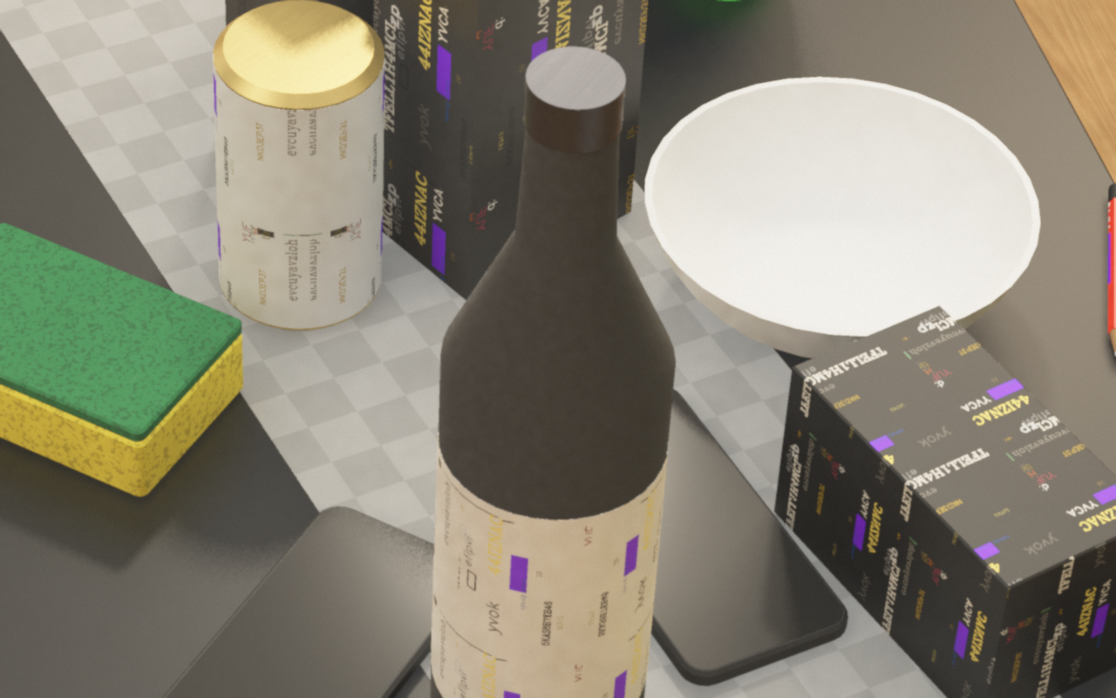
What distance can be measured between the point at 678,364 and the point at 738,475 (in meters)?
0.073

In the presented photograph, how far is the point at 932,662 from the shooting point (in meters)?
1.267

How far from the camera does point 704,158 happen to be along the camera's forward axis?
143.7 centimetres

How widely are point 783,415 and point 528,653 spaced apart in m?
0.247

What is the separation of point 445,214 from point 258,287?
81 millimetres

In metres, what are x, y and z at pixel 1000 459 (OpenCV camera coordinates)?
(0.159, 0.040, 1.249)

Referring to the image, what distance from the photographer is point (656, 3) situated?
156.5 centimetres

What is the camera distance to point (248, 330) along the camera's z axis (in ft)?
4.577

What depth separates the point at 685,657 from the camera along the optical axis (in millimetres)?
1266

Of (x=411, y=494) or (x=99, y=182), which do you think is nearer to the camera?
(x=411, y=494)

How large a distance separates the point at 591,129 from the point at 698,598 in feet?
0.983

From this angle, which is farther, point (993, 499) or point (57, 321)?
point (57, 321)

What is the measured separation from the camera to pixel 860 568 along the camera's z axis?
1289mm

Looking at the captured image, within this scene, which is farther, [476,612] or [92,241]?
[92,241]

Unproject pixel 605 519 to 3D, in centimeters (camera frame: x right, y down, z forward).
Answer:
(1.5, 5.5, 112.2)

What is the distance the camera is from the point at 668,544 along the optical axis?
4.288ft

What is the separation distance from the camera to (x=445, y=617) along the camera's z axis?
3.862 ft
